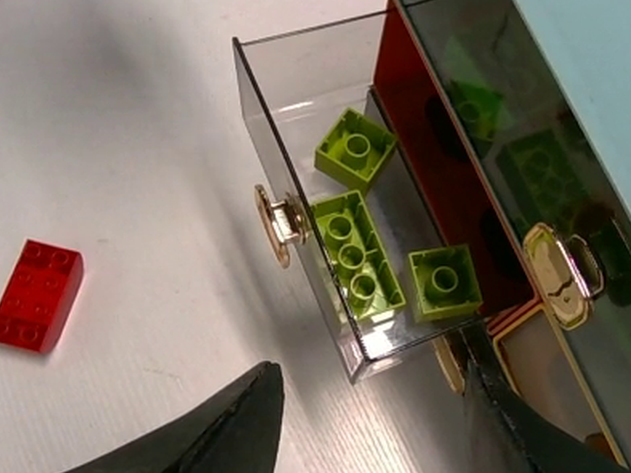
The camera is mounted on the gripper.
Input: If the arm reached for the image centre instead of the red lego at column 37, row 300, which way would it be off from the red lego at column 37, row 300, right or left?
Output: Right
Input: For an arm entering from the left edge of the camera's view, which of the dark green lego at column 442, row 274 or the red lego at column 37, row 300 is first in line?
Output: The red lego
